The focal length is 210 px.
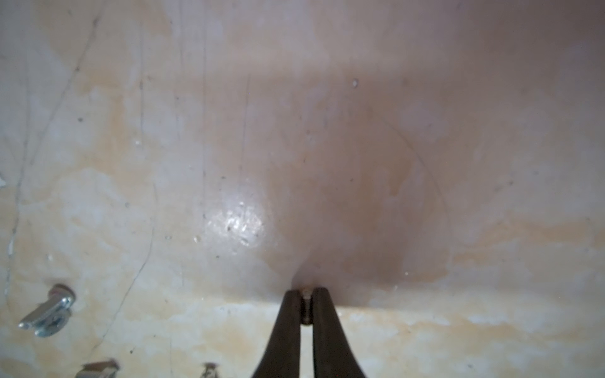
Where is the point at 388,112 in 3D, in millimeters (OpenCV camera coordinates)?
(29, -24, 74)

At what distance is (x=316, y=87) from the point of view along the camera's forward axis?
72mm

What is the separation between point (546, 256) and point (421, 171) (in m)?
0.066

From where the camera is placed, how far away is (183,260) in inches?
3.85

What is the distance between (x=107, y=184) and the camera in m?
0.088

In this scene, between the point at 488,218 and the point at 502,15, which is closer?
the point at 502,15

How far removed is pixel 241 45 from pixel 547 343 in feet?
0.599

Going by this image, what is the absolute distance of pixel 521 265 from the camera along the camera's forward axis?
3.54 inches

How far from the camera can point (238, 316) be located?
107 mm

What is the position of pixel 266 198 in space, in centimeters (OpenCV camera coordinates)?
(-1.5, 0.5, 8.6)

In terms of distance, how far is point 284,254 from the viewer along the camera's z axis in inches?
3.70

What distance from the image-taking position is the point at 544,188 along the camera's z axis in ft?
0.260

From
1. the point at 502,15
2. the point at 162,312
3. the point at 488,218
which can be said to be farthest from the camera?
the point at 162,312

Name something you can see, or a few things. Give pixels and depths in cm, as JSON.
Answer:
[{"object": "table", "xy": [425, 343], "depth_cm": 10.6}, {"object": "held screw", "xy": [307, 307], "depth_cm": 9.9}]

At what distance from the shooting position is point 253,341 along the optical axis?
111 millimetres

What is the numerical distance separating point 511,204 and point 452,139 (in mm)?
36

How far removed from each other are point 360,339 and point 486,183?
0.290 feet

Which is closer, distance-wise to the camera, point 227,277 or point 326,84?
point 326,84
